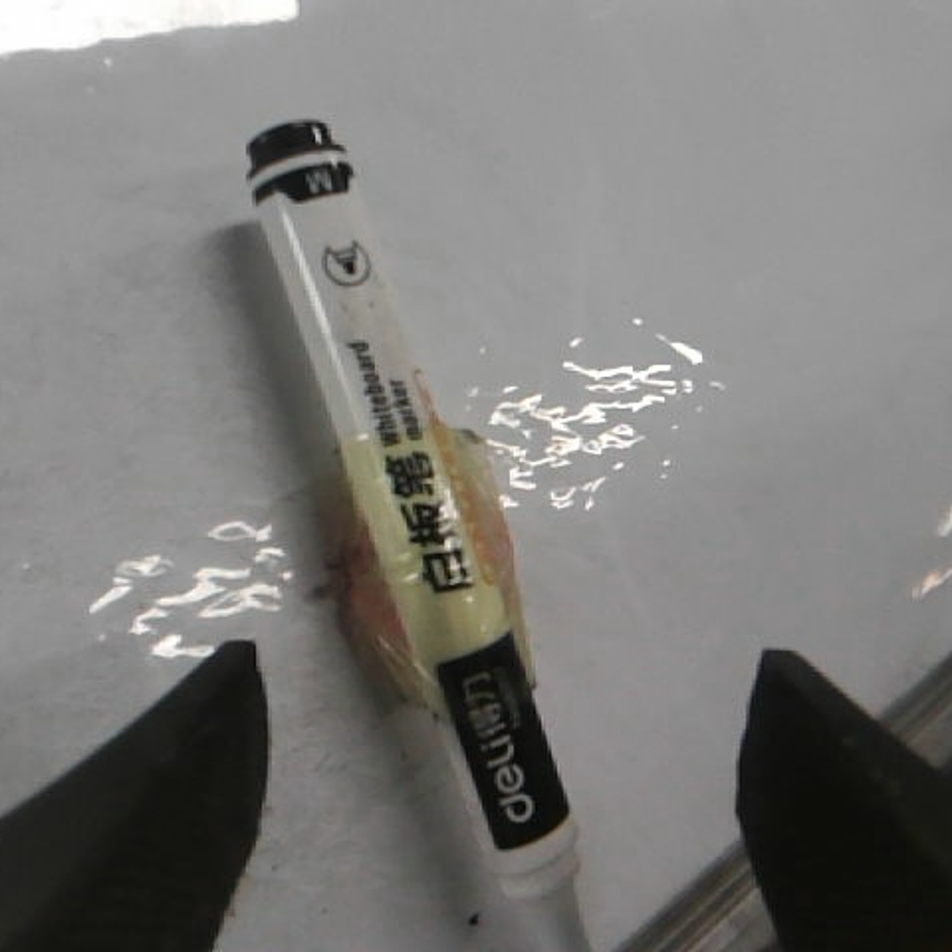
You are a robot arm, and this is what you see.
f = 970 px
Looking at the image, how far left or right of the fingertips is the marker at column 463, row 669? 0.6 cm to the left.
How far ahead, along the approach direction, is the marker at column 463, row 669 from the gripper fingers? Approximately 2.0 cm.
